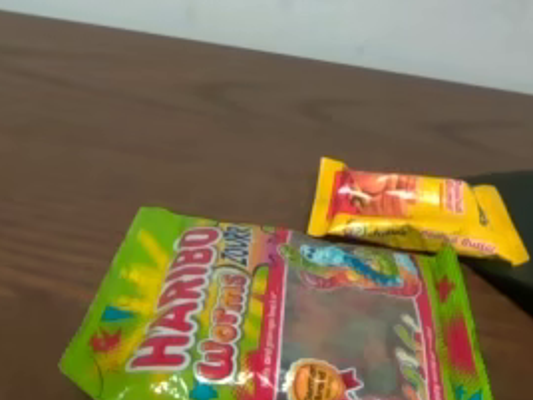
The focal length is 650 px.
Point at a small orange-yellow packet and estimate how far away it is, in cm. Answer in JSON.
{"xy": [424, 213], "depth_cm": 37.8}
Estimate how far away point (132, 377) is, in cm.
27.6
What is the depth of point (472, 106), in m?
0.58
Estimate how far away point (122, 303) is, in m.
0.31
